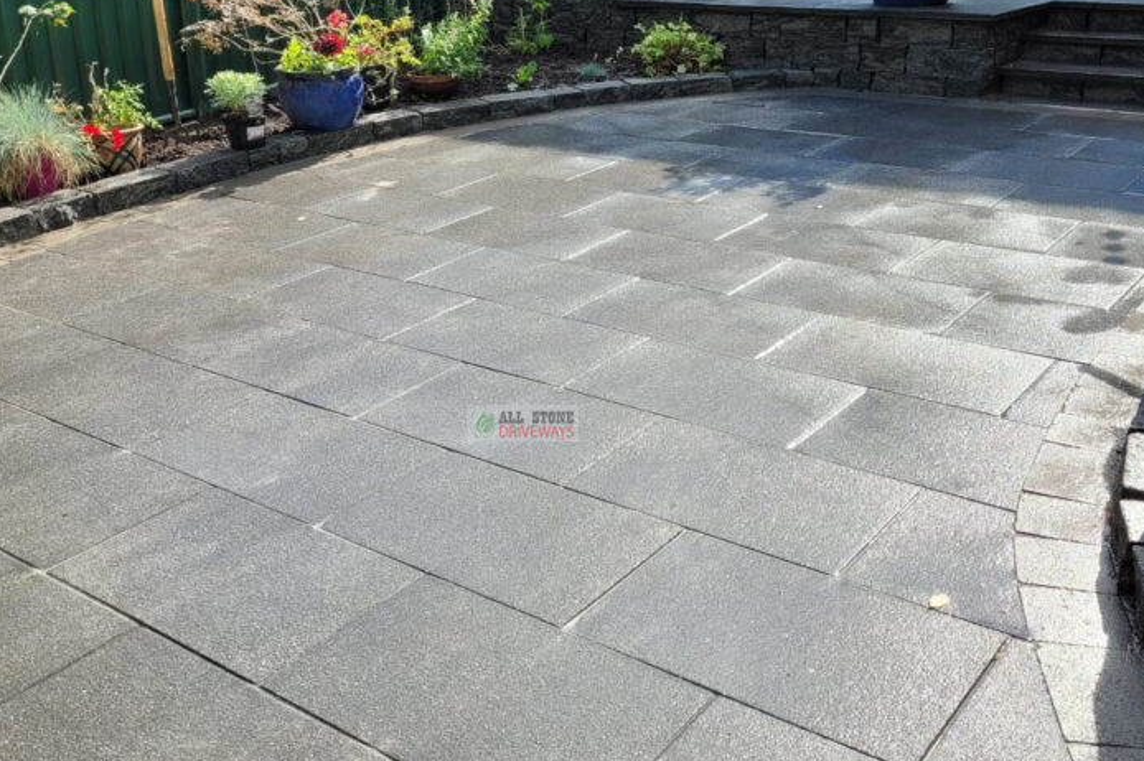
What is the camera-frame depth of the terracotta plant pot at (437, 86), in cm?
900.0
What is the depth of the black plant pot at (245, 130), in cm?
769.9
